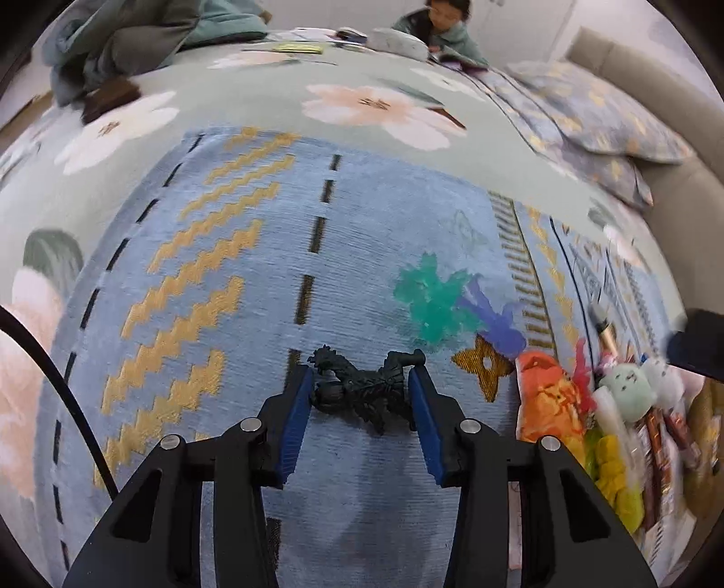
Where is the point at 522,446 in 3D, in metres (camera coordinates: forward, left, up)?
(0.068, -0.051, -0.045)

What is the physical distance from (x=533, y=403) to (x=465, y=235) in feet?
0.415

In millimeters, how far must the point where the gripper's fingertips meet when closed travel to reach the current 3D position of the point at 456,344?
56

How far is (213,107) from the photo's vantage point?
22.6 cm

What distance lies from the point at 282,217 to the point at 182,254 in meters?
0.065

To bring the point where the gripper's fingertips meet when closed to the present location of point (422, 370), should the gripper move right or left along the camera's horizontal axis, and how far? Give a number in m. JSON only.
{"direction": "right", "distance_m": 0.026}

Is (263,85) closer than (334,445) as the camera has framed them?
No

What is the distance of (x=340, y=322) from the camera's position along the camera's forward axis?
136mm

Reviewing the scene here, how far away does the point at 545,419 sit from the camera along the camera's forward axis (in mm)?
102

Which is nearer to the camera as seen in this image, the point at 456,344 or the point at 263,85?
the point at 456,344

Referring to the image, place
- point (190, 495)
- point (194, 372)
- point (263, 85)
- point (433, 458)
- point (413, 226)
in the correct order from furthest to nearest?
point (263, 85) → point (413, 226) → point (194, 372) → point (433, 458) → point (190, 495)

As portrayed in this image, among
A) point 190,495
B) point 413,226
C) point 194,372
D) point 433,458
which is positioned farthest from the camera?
point 413,226

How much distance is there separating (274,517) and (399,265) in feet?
0.482

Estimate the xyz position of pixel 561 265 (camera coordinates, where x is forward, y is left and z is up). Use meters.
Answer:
(0.210, -0.190, 0.035)

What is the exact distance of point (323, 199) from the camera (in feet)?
0.573

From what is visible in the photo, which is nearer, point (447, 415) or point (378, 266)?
point (447, 415)

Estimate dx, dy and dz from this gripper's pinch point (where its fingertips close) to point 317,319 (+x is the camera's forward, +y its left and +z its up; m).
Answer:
(0.004, 0.020, 0.026)

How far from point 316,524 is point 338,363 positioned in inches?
2.91

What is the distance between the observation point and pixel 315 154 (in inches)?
7.87

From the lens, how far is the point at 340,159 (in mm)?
203

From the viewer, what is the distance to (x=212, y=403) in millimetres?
104

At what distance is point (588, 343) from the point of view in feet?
0.569

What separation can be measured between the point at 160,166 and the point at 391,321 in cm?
21.8

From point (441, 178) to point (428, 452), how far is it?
0.220 metres

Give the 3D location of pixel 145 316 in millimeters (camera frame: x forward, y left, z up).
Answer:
(112, 110, -8)

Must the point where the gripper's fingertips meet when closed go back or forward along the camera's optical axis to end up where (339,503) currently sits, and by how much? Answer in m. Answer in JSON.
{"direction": "back", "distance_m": 0.036}

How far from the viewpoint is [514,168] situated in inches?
11.52
